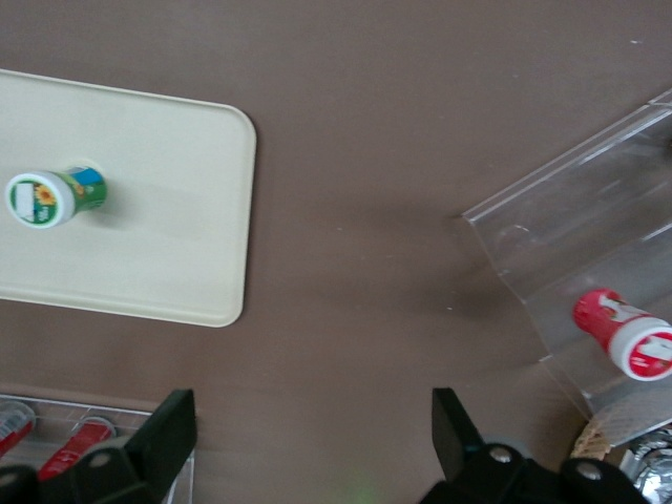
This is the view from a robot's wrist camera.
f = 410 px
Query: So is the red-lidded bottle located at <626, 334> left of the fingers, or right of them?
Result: With respect to the fingers, the red-lidded bottle located at <626, 334> is located on the right.
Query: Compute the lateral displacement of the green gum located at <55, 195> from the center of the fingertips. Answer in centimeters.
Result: To line the gripper up with the green gum located at <55, 195>, it needs to move 26.4 centimeters to the left.
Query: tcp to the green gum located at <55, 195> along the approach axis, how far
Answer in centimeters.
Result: To be level with the green gum located at <55, 195>, the gripper must still advance 23.7 centimeters.
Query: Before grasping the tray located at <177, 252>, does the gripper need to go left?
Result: Yes
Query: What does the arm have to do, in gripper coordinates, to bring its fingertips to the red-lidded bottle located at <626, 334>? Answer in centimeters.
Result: The fingertips will meet the red-lidded bottle located at <626, 334> after a gripper-frame move of 25.2 centimeters to the right, 4.0 centimeters down and 18.4 centimeters forward.
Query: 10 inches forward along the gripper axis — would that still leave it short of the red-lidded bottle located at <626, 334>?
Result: No
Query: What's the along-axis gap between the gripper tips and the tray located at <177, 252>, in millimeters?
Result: Measured along the approach axis, the fingertips are short of the tray located at <177, 252> by 335 millimeters.
